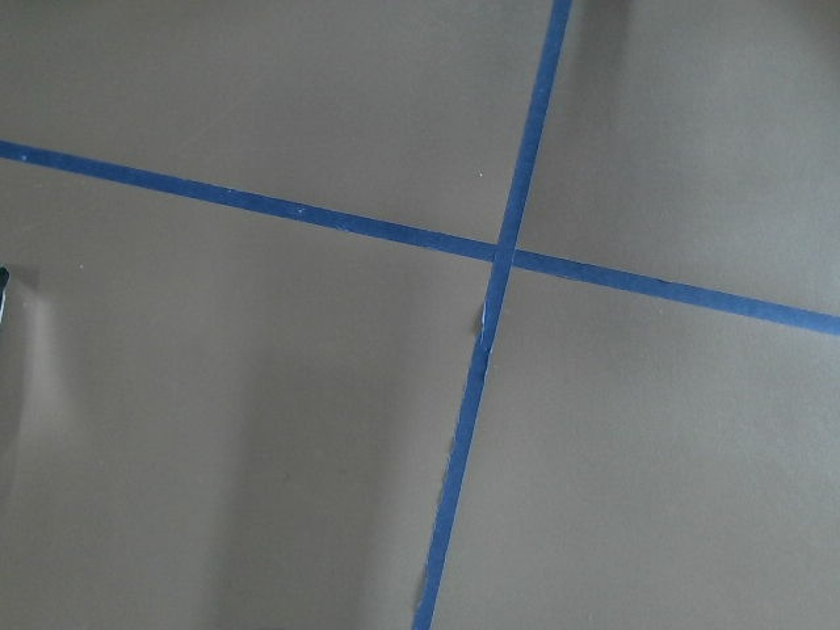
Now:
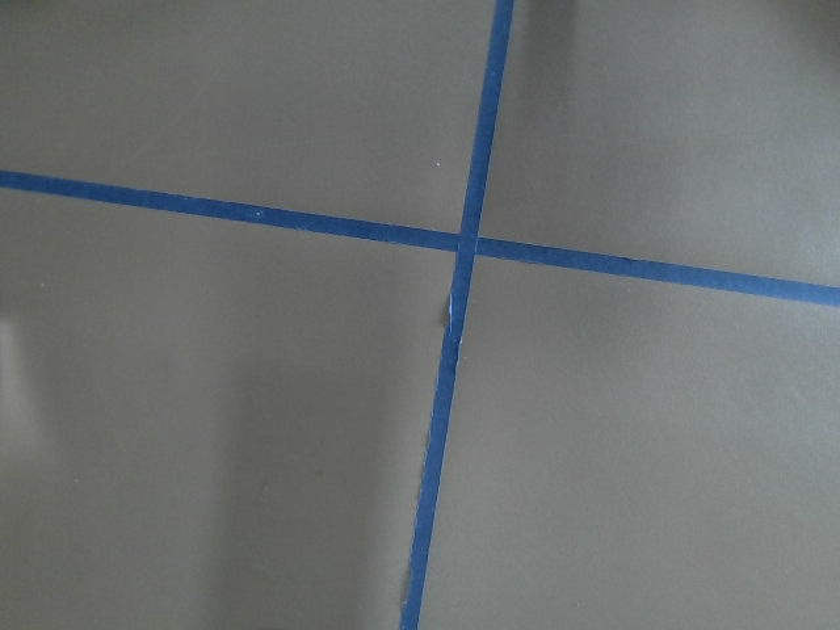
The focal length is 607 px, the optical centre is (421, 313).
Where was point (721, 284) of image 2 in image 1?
[752, 311]
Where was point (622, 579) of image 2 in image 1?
[635, 596]
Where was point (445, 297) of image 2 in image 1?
[479, 305]
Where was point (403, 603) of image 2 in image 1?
[417, 605]
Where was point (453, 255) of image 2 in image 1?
[489, 265]
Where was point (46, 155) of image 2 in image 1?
[94, 139]
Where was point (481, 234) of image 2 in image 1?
[518, 246]
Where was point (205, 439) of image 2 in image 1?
[232, 429]
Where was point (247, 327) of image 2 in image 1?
[281, 322]
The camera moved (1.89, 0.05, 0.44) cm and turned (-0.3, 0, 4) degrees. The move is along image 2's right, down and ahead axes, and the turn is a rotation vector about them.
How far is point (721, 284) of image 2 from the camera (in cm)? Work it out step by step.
In image 1: (752, 311)
Lens distortion: small
With the camera's turn undone = (752, 311) rotated by (0.3, 0, -4) degrees = (751, 285)
Parallax in x = 751 - 721 = 30 px
Pixels from centre = 751 - 421 = 330 px
Depth = (focal length * move right - pixels from centre * move ahead) / parallax = (607 * 1.89 - 330 * 0.44) / 30 = (1147.23 - 145.2) / 30 = 1002.03 / 30 = 33.4 cm
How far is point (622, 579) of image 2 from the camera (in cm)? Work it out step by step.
In image 1: (635, 596)
Lens distortion: small
With the camera's turn undone = (635, 596) rotated by (0.3, 0, -4) degrees = (654, 577)
Parallax in x = 654 - 622 = 32 px
Pixels from centre = 654 - 421 = 233 px
Depth = (focal length * move right - pixels from centre * move ahead) / parallax = (607 * 1.89 - 233 * 0.44) / 32 = (1147.23 - 102.52) / 32 = 1044.71 / 32 = 32.6 cm
